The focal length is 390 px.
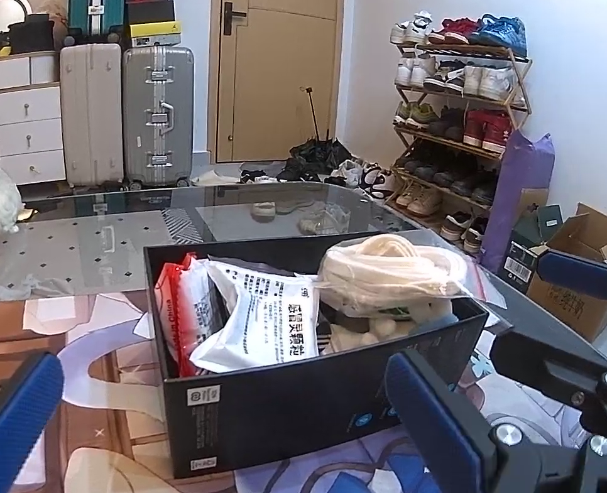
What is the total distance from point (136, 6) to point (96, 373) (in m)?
1.937

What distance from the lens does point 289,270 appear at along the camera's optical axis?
0.274 meters

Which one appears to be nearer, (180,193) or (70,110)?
(180,193)

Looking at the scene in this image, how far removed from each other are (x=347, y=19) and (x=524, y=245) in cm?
198.9

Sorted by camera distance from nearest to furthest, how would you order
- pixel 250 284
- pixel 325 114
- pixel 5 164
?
1. pixel 250 284
2. pixel 5 164
3. pixel 325 114

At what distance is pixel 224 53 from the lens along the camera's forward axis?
2.155 metres

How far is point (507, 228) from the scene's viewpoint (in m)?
1.367

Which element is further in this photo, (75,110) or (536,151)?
(75,110)

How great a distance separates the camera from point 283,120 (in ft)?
8.314

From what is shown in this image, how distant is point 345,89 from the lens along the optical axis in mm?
2615

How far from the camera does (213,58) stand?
2.142m

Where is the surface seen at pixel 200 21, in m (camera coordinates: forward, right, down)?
(1.995, -0.565, -1.374)

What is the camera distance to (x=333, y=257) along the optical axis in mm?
226

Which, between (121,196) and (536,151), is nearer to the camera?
(121,196)

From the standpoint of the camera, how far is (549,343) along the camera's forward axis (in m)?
0.114

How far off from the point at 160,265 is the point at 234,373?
4.40 inches

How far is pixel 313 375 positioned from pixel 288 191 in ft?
1.663

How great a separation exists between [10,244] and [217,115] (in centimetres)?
215.2

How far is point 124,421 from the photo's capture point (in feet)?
0.610

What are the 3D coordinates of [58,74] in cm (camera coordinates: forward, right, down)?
(141.3, -111.6, -82.7)

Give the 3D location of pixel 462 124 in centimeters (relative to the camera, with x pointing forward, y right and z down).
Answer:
(158.4, 73.7, -53.6)

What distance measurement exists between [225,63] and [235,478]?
242.4cm

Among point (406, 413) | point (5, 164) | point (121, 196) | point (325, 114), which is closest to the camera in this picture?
point (406, 413)
